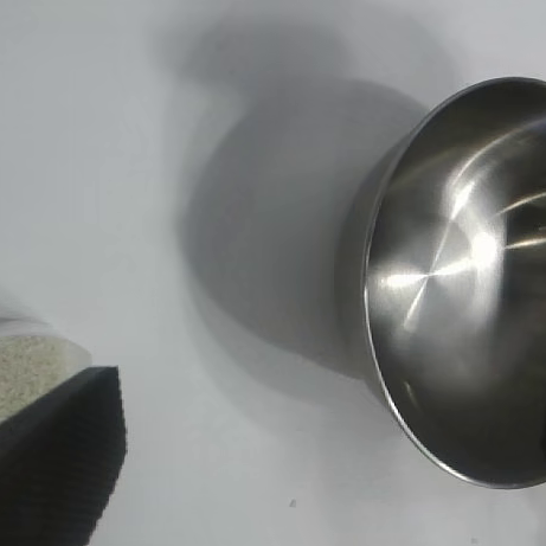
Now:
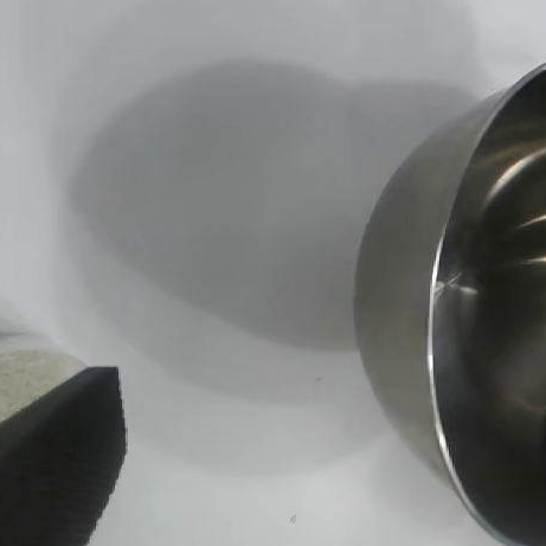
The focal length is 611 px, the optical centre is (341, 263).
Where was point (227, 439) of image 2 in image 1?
[227, 426]
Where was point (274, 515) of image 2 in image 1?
[273, 502]
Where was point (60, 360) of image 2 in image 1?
[59, 346]
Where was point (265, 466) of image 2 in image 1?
[265, 452]
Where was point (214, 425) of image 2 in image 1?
[214, 412]
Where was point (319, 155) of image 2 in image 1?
[320, 141]
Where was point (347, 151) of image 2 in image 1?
[349, 136]
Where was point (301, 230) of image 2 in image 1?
[302, 216]
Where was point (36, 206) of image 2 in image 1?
[34, 190]
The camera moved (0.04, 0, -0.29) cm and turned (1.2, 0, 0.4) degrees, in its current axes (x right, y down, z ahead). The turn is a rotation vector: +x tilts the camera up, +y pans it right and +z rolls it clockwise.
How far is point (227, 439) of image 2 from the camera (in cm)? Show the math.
Same point in image 1: (227, 426)
Lens distortion: small
Without the rotation = (227, 426) rotated by (-1.2, 0, -0.4) degrees = (228, 441)
Parallax in y = 441 − 439 = 2 px, too small to triangulate
Depth by eye ≈ 34.8 cm
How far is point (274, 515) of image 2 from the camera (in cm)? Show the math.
Same point in image 1: (273, 502)
Lens distortion: small
Without the rotation = (273, 502) rotated by (-1.2, 0, -0.4) degrees = (274, 517)
Parallax in y = 517 − 515 = 2 px, too small to triangulate
Depth by eye ≈ 36.0 cm
